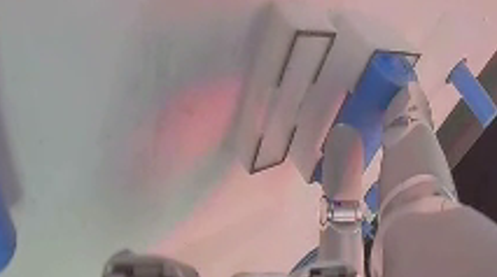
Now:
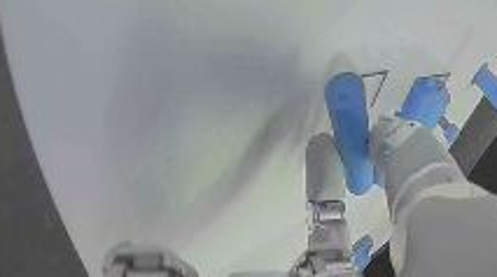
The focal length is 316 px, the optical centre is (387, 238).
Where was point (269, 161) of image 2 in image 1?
[187, 143]
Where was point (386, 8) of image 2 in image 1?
out of view
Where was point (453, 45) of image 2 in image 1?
[428, 28]
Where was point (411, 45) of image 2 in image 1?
[375, 16]
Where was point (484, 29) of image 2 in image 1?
[464, 17]
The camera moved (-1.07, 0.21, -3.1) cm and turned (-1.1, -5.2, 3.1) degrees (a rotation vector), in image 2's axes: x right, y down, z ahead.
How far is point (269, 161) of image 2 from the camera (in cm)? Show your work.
Same point in image 1: (187, 143)
Lens distortion: too large to triangulate
Depth by eye ≈ 13.5 cm
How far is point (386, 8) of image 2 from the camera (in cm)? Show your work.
Same point in image 1: out of view, so can't triangulate
Depth by eye ≈ 11.9 cm
